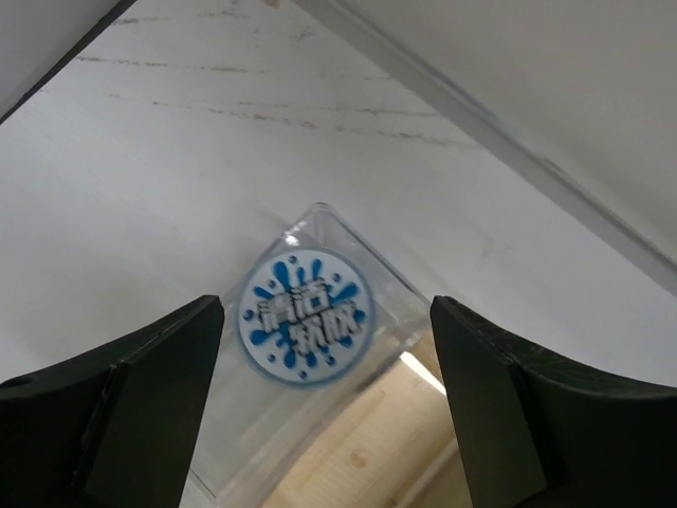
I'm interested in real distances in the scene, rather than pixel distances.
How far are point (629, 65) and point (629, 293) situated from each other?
0.499 feet

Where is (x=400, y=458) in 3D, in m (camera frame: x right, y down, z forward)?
(0.035, 0.119, 0.247)

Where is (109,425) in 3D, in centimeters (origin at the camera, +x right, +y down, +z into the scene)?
(-4.4, 3.1, 7.8)

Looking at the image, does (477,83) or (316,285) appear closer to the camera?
(316,285)

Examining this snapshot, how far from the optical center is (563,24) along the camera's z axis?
0.710ft

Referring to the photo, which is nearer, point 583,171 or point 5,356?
point 5,356

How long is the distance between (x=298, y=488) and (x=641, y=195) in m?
0.288

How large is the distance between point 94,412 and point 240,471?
19.1 cm

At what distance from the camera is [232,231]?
261mm

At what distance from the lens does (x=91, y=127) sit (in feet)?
0.864

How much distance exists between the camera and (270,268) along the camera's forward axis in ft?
0.617

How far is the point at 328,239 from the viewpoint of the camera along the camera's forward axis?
205 mm

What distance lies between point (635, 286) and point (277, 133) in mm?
268

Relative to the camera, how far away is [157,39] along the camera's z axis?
278 millimetres

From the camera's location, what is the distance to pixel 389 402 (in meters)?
0.251

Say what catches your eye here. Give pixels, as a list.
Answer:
- clear tray (383,268)

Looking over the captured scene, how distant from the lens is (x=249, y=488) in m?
0.237

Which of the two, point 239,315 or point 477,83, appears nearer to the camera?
point 239,315
